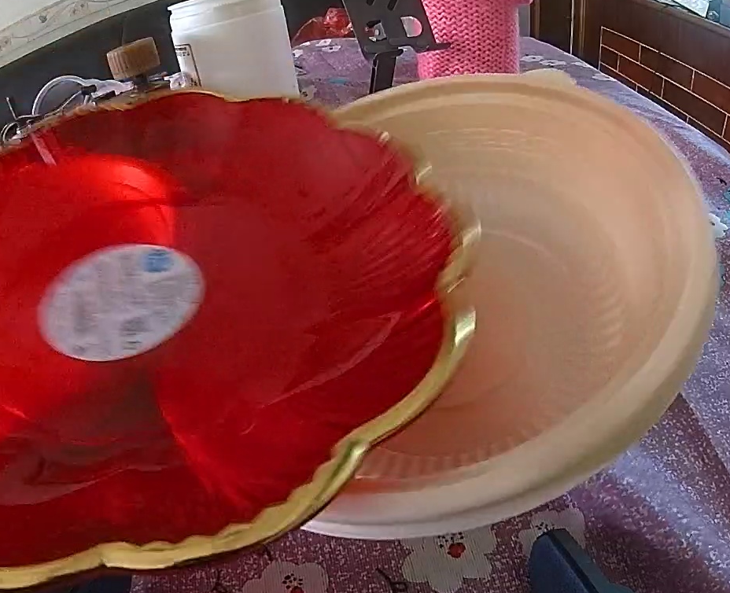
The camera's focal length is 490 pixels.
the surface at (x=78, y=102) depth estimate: 12 inches
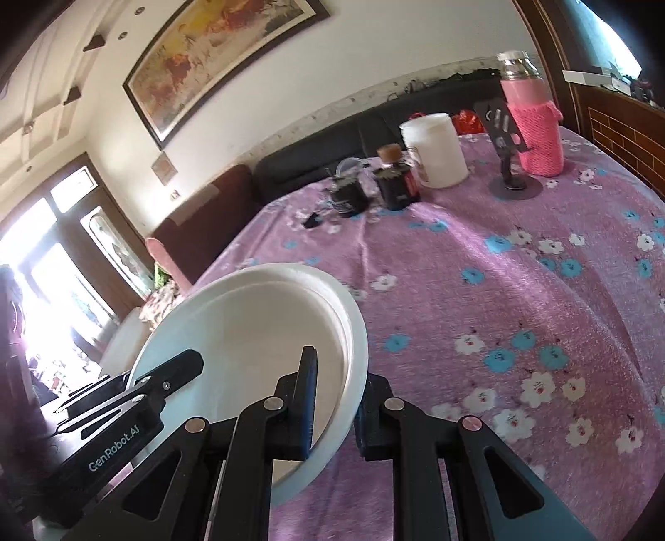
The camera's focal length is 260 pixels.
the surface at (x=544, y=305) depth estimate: 5 inches
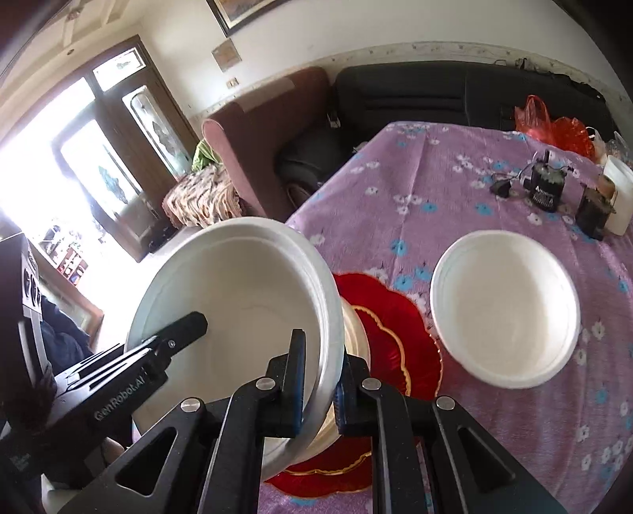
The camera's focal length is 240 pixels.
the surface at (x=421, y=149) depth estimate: 16 inches
